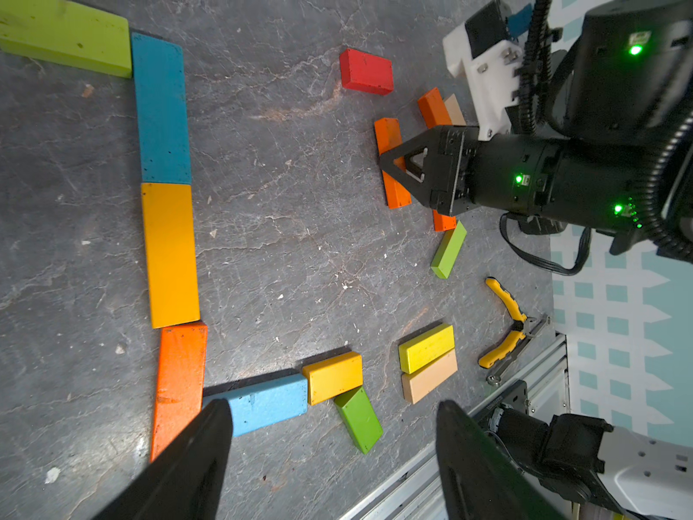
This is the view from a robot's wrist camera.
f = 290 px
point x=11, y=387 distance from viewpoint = 0.155 m.
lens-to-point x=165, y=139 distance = 0.186 m.
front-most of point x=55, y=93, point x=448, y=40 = Point x=55, y=93.
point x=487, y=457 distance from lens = 0.072 m.
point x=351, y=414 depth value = 0.285 m.
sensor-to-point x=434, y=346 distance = 0.362 m.
